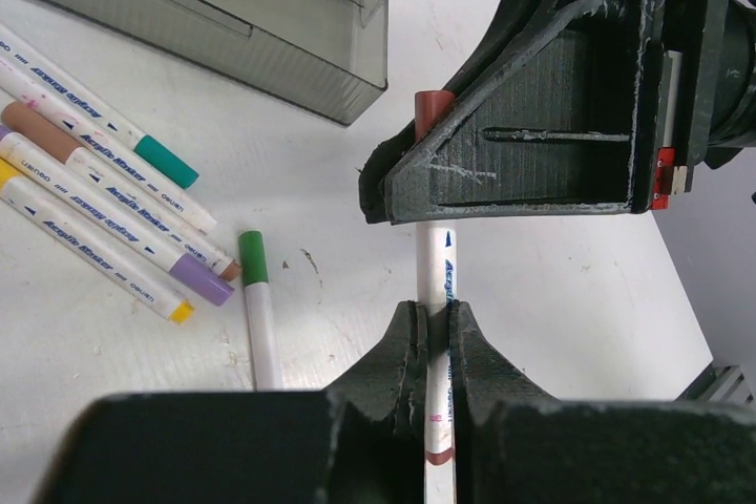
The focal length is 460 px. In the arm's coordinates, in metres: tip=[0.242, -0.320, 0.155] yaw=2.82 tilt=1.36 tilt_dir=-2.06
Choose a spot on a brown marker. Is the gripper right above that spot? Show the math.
Brown marker: pixel (21, 118)
Where the gripper would land: (283, 372)
Gap right in the image ≈ -0.140 m
Gap up in the image ≈ 0.097 m
Image right, in the arm's axes = (cos(yaw), sin(yaw)) = (cos(2.82), sin(2.82)) = (-0.949, 0.316)
Image up, in the arm's axes = (-sin(yaw), cos(yaw)) = (-0.316, -0.949)
Move = gap right * image right + gap up * image up = -0.140 * (-0.949, 0.316) + 0.097 * (-0.316, -0.949) = (0.102, -0.136) m
Goal = tip + move = (0.242, -0.320) + (0.102, -0.136) = (0.344, -0.456) m
Distance to move = sqrt(0.102^2 + (-0.136)^2) = 0.170 m
Lined up (within 0.02 m)? 0.170 >= 0.02, so no
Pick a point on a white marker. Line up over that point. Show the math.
White marker: pixel (95, 146)
Where the gripper would land: (283, 372)
Gap right in the image ≈ -0.112 m
Gap up in the image ≈ 0.095 m
Image right, in the arm's axes = (cos(yaw), sin(yaw)) = (cos(2.82), sin(2.82)) = (-0.949, 0.316)
Image up, in the arm's axes = (-sin(yaw), cos(yaw)) = (-0.316, -0.949)
Move = gap right * image right + gap up * image up = -0.112 * (-0.949, 0.316) + 0.095 * (-0.316, -0.949) = (0.076, -0.126) m
Goal = tip + move = (0.242, -0.320) + (0.076, -0.126) = (0.318, -0.446) m
Distance to move = sqrt(0.076^2 + (-0.126)^2) = 0.147 m
Lined up before the move (within 0.02 m)? 0.147 >= 0.02, so no
